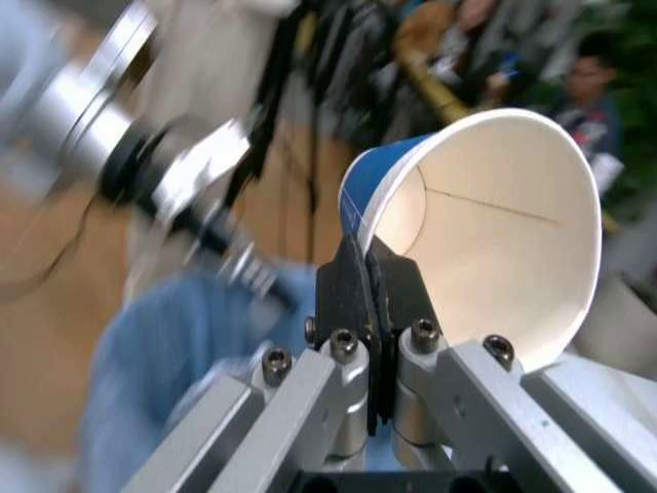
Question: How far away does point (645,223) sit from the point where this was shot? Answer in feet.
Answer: Approx. 7.6 ft

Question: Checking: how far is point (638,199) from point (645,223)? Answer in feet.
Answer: Approx. 0.5 ft

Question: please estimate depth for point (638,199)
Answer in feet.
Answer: Approx. 7.4 ft

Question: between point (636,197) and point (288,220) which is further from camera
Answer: Point (636,197)

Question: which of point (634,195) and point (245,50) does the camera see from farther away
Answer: Point (634,195)

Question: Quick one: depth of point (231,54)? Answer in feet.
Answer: Approx. 2.1 ft

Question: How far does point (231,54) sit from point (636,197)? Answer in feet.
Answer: Approx. 9.2 ft

